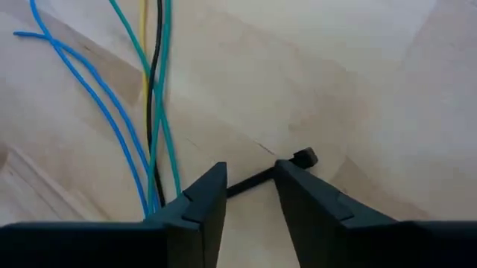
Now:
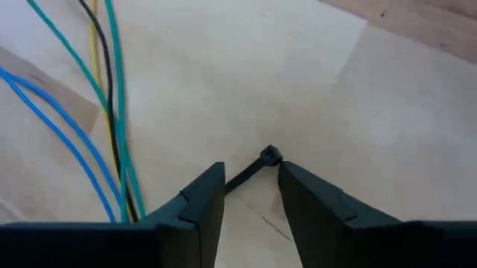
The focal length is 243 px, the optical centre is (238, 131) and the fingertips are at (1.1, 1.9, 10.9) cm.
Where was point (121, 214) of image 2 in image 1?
[150, 186]
